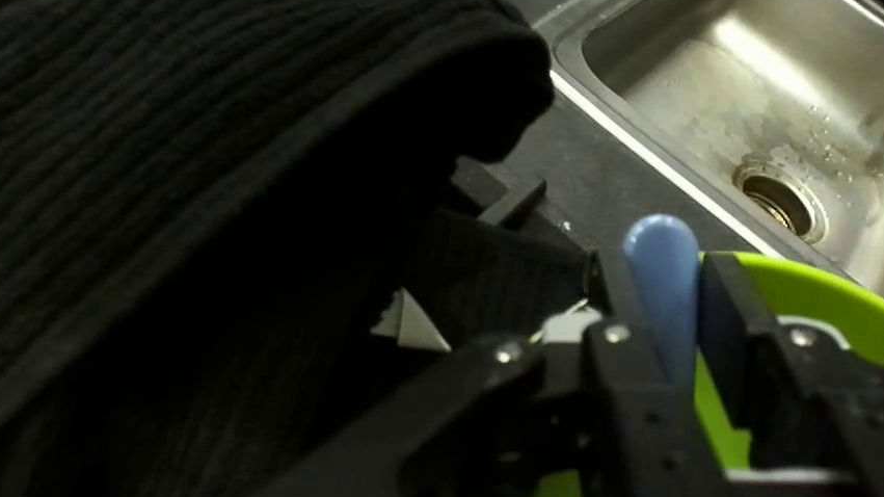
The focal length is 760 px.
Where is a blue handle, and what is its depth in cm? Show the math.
Pixel: (665, 275)
Opposite edges: (652, 214), (693, 381)
Apparent size = √((693 - 652)² + (381 - 214)²) = 172 px
Actual size ≈ 3.6 cm
Distance from the camera = focal length · actual size / apparent size = 760 · 3.6 / 172 = 15.9 cm
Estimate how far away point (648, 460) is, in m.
0.089
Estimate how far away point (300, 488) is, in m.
0.089
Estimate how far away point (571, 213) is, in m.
0.495
